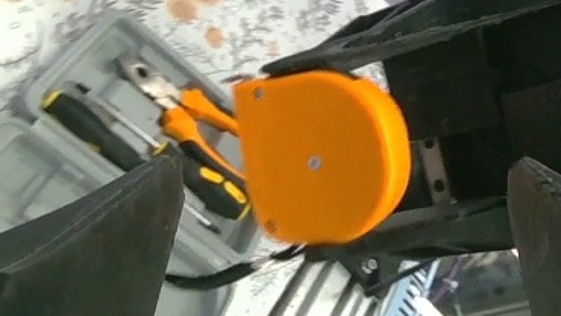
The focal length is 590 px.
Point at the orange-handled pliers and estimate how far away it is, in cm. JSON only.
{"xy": [187, 108], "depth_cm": 47.4}
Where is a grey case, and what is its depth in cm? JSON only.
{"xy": [25, 166], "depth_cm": 38.7}
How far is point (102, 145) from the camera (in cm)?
41.0
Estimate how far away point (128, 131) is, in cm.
43.4
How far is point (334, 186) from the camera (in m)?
0.19
